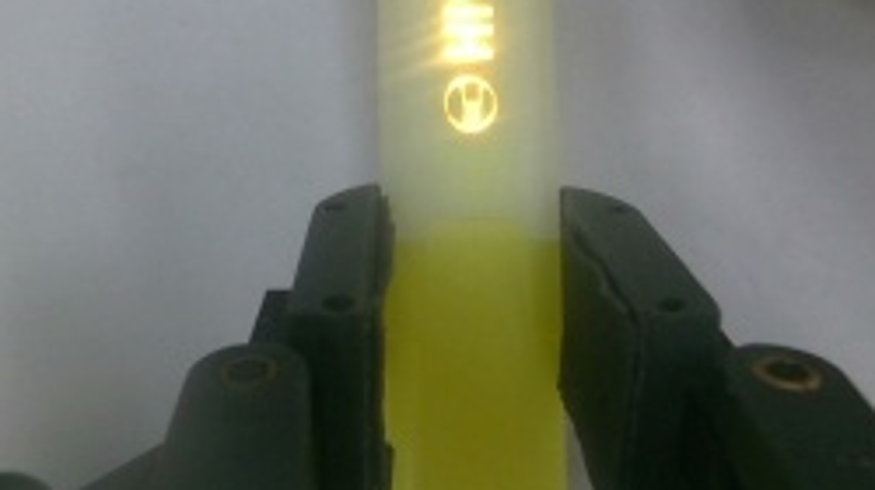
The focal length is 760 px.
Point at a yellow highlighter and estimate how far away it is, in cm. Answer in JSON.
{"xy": [467, 78], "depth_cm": 8.5}
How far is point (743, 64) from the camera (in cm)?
13.8
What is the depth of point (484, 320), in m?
0.080
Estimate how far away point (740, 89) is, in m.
0.137
